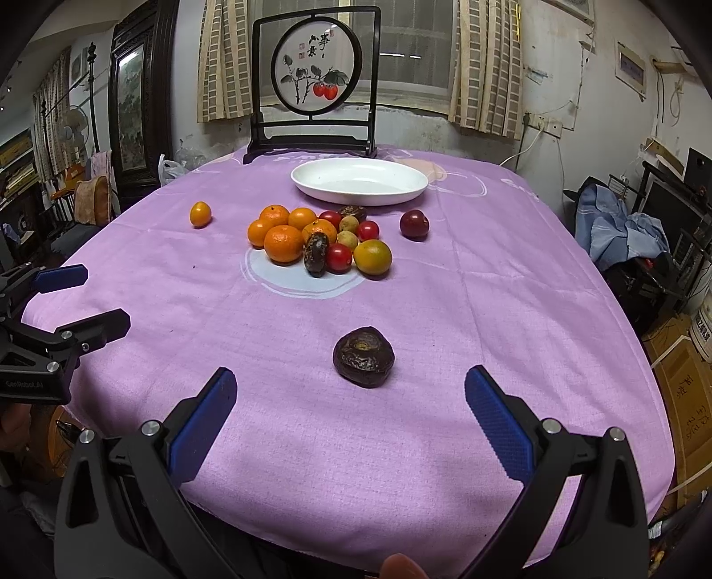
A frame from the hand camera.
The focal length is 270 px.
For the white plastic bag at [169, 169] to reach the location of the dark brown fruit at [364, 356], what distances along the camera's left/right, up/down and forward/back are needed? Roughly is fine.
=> Right 91 cm, down 64 cm, back 85 cm.
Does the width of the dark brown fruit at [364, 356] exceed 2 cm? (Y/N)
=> Y.
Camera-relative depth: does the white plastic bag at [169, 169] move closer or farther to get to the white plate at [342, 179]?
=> Closer.
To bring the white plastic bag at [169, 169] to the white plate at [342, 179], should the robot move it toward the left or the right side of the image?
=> Right.
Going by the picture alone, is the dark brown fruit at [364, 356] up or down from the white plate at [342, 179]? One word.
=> Down.
